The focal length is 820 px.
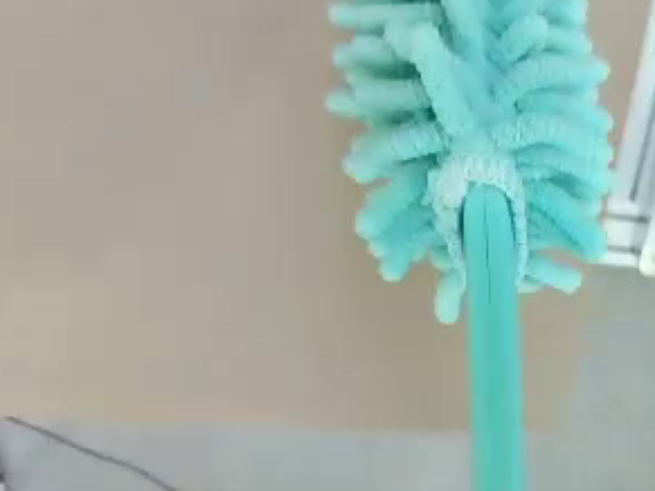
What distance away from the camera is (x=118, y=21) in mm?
462

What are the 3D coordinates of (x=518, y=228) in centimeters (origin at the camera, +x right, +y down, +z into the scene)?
(3.9, -0.4, 16.3)

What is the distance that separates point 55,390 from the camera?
559 millimetres

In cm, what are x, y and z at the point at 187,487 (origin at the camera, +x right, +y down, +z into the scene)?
(-31.1, 50.7, 169.6)

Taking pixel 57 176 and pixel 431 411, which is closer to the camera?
pixel 57 176

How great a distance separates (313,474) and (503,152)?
1591 mm

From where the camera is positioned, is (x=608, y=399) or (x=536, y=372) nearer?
(x=536, y=372)

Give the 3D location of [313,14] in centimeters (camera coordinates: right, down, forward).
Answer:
(-1.1, -13.3, 46.3)

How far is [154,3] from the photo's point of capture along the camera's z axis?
45.8cm

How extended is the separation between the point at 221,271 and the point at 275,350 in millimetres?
68

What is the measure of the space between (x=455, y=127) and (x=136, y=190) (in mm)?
363

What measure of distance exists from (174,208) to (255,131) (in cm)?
7.0

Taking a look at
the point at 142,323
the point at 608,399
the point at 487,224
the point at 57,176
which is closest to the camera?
the point at 487,224

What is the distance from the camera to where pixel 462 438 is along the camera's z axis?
5.372 ft

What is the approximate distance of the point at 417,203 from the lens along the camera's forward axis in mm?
184

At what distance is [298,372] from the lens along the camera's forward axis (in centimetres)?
55.6

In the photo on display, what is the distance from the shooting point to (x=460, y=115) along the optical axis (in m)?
0.169

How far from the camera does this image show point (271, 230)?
51.5 cm

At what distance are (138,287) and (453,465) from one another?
128.0cm

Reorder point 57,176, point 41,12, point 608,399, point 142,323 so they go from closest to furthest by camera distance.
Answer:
point 41,12 → point 57,176 → point 142,323 → point 608,399

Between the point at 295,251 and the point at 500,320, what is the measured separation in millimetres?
373

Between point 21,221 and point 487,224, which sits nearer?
point 487,224

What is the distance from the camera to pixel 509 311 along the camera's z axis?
0.500 feet
